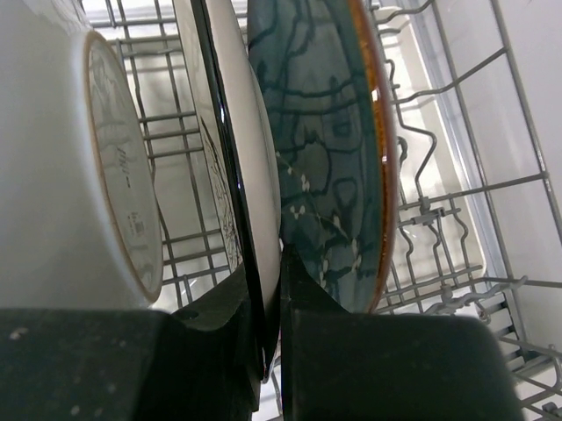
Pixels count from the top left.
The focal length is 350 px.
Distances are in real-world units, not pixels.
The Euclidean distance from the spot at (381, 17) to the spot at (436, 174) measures 166mm.
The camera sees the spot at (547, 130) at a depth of 344mm.
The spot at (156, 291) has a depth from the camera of 158mm.
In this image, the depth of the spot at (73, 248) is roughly 100mm.
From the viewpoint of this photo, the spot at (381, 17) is 343mm away.
